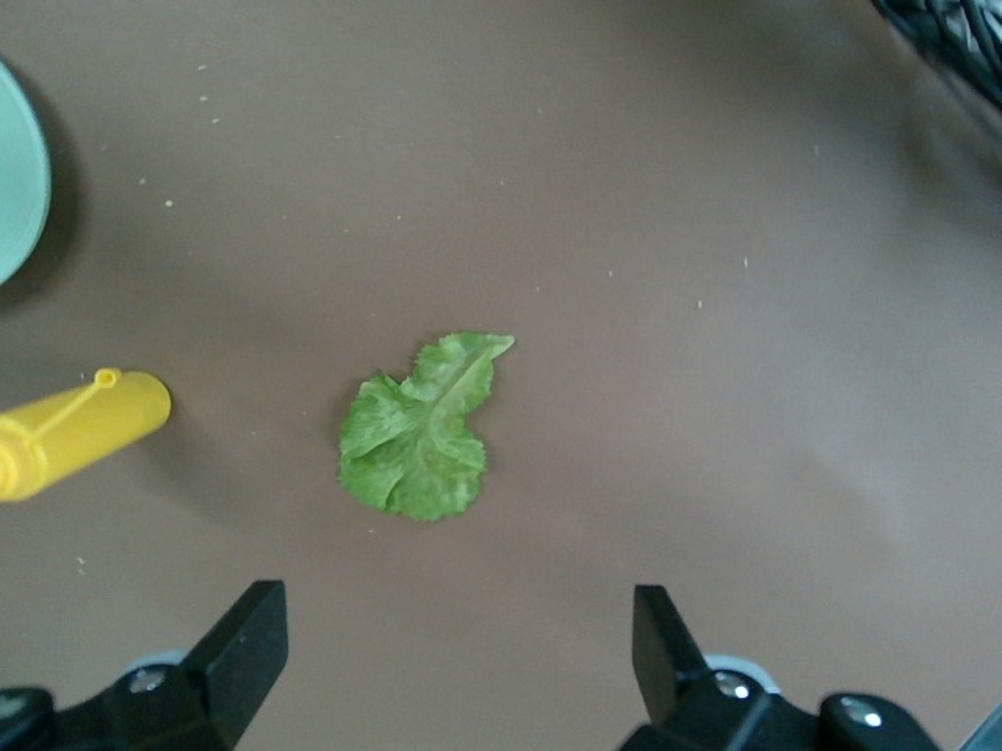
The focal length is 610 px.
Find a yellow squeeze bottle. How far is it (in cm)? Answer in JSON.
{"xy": [54, 437], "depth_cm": 33.5}
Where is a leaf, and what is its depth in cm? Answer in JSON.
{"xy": [412, 457], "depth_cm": 46.6}
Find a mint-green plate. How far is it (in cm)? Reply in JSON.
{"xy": [25, 179], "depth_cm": 41.3}
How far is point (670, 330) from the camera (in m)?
0.463
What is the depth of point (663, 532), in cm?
49.7
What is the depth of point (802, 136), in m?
0.438
